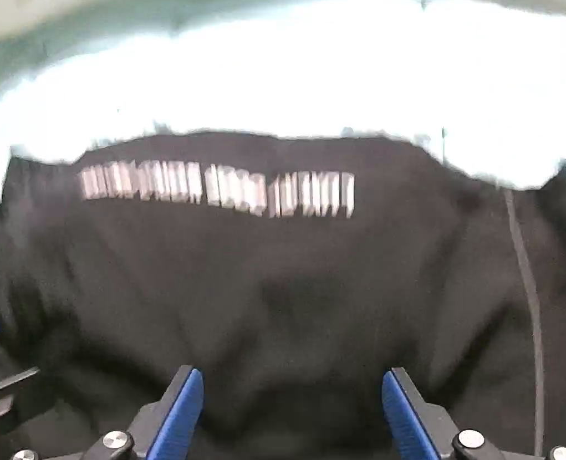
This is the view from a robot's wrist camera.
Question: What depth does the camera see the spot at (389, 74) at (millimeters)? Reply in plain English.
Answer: The distance from the camera to the spot at (389, 74) is 356 mm.

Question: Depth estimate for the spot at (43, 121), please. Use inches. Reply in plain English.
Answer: From the viewpoint of this photo, the spot at (43, 121) is 17.8 in away.

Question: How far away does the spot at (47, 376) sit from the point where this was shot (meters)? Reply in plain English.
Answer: Along the camera's viewing axis, the spot at (47, 376) is 0.178 m out.

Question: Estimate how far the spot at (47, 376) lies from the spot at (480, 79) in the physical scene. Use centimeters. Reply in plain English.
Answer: The direct distance between the spot at (480, 79) and the spot at (47, 376) works out to 50.2 cm.

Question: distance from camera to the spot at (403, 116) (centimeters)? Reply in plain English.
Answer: The spot at (403, 116) lies at roughly 32.3 cm from the camera.

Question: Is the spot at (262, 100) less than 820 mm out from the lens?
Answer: Yes.

